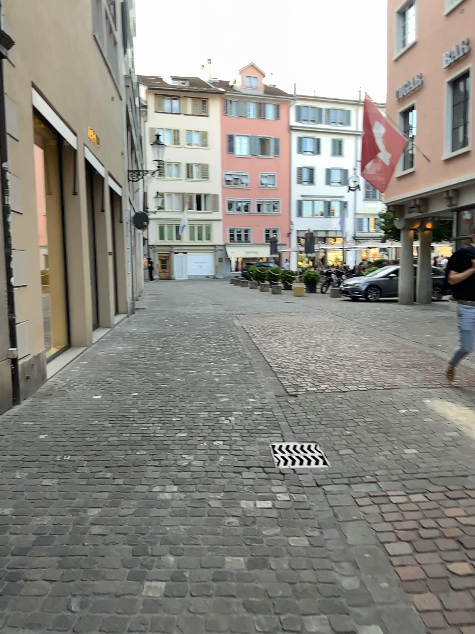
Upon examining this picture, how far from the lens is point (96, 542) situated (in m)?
2.53

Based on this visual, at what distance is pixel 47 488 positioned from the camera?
3145 mm

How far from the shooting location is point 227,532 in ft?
8.74

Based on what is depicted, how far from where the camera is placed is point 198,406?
4.96 metres

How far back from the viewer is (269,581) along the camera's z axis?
2.26 metres

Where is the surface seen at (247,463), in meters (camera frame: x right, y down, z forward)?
(0.07, 1.05, 3.62)

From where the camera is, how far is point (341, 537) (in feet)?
8.66

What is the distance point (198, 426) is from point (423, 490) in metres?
1.91

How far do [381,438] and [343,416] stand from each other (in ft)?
2.02

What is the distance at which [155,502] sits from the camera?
9.75ft

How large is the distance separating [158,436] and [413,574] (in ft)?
7.51

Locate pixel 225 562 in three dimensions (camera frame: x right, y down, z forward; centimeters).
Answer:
(-5, 114, 239)

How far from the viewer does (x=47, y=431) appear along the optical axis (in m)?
4.21

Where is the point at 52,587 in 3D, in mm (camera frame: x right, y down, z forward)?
(-765, 1147, 2186)

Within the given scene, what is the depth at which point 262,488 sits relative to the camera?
323 cm
